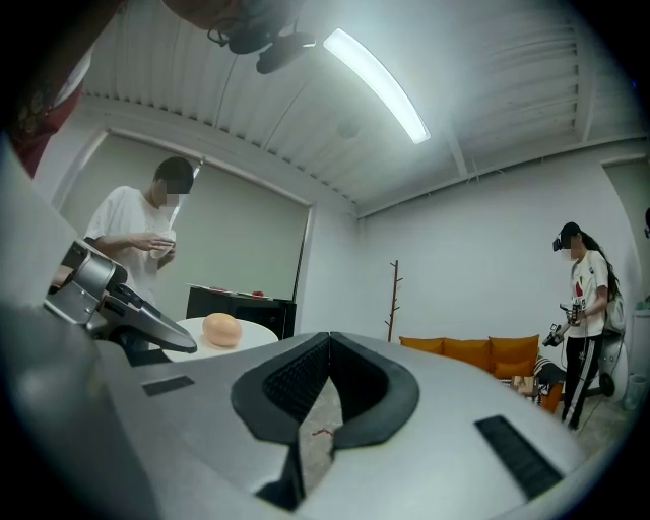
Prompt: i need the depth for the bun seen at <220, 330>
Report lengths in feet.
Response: 0.5 ft

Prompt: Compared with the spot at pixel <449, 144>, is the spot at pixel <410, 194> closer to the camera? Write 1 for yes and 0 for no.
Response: 0

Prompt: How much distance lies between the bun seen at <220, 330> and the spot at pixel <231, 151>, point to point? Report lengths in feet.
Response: 7.4 ft

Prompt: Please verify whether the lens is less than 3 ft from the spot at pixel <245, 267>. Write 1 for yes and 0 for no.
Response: 0

